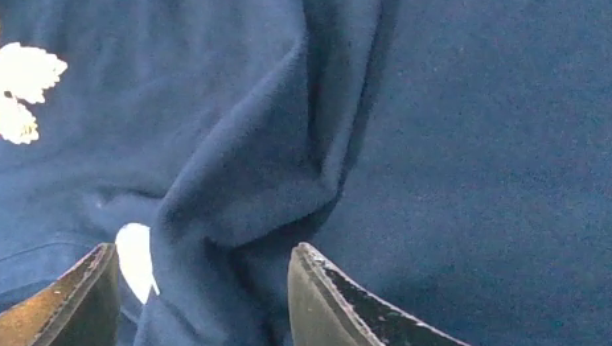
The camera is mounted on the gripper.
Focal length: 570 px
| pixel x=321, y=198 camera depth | 20.6 cm |
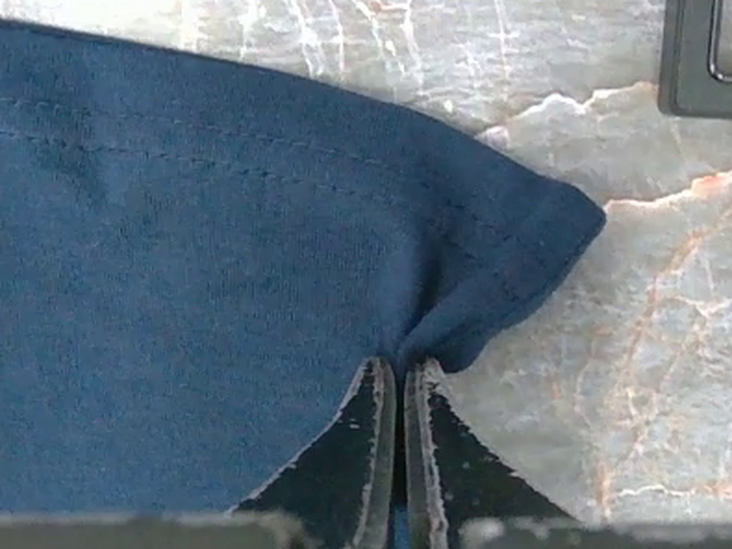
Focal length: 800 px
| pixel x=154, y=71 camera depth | 14.7 cm |
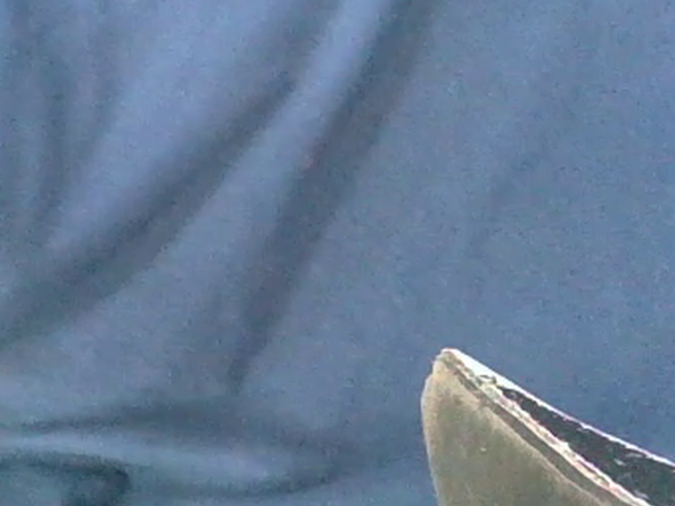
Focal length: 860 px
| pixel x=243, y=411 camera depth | 24.2 cm |
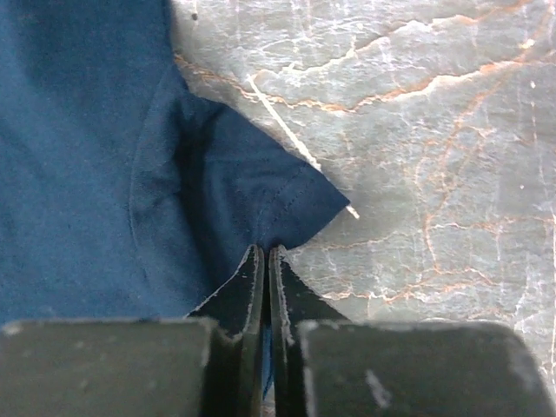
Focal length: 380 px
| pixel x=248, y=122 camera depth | 14.5 cm |
